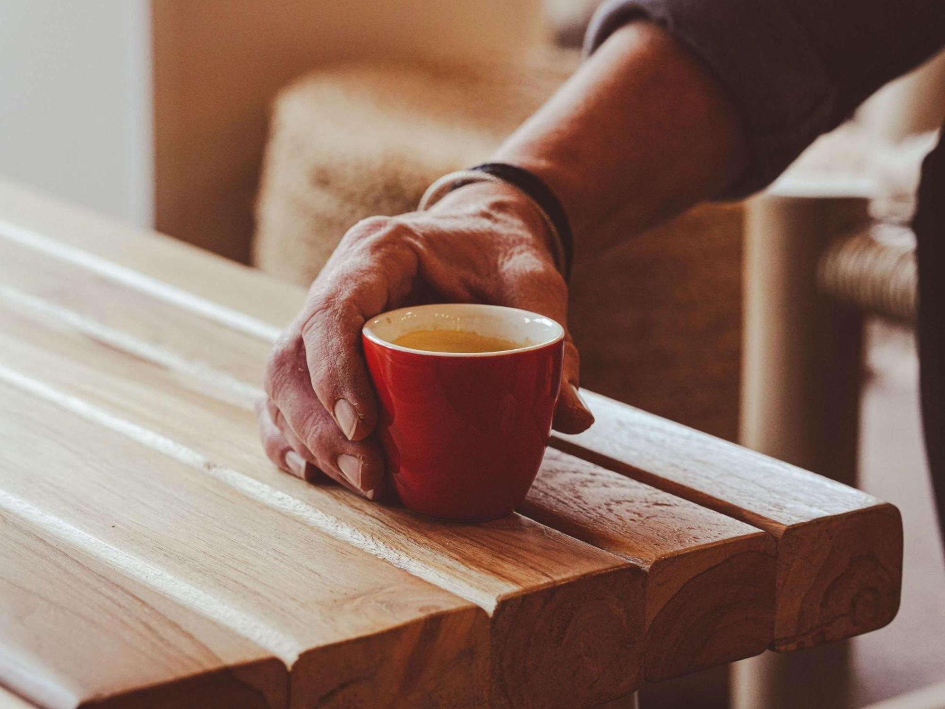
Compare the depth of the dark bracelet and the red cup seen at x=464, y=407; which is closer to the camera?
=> red cup
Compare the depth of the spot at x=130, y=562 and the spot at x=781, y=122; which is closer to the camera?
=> spot at x=130, y=562
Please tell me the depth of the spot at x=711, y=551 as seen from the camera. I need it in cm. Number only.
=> 60.6
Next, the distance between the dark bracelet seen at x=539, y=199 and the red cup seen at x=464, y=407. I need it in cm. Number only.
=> 17.6
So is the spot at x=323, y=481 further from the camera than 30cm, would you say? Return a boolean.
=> true
